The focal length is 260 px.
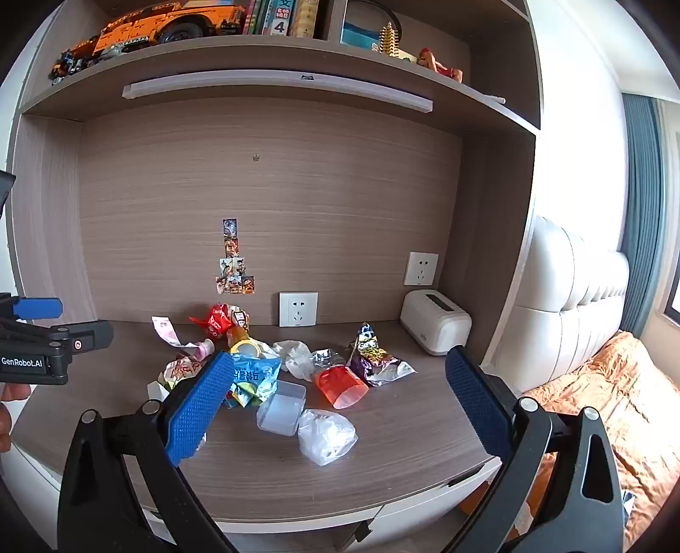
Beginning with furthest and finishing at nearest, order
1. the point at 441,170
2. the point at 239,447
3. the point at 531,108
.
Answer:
the point at 441,170
the point at 531,108
the point at 239,447

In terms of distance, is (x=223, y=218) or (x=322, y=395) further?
(x=223, y=218)

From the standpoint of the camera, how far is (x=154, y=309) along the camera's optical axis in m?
0.486

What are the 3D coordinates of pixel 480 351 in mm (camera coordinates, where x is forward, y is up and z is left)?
(493, -155, -305)

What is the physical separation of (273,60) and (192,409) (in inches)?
14.49

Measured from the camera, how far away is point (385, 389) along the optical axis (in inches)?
16.56

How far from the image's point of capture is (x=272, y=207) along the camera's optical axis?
0.482 meters

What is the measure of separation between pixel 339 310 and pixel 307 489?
1.359 ft

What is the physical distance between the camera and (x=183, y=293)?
1.622 ft

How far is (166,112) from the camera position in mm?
345

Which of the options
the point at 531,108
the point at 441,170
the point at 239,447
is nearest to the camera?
the point at 239,447

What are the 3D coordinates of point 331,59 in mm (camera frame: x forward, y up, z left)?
(237, 273, 10)

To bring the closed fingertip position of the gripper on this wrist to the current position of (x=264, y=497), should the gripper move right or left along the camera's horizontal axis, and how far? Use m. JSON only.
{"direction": "left", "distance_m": 0.087}

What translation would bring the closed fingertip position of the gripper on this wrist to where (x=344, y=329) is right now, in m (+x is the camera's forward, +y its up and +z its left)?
(0.469, -0.077, -0.010)

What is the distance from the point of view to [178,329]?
495 millimetres

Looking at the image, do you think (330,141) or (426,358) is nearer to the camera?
(330,141)

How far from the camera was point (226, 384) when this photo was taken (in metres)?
0.096

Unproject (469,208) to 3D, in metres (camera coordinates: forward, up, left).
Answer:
(0.530, 0.164, -0.299)

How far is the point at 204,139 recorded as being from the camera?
1.293 ft

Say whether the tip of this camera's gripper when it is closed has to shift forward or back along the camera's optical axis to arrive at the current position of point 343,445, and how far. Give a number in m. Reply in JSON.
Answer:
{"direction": "forward", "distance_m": 0.141}

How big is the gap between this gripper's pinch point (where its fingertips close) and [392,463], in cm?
26.2

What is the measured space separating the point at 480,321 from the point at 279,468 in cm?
47.4

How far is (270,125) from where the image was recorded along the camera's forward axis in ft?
1.375

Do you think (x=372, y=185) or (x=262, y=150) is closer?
(x=262, y=150)

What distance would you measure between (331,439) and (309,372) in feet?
0.560

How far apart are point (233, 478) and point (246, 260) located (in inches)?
15.80

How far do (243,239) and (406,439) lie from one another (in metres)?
0.457
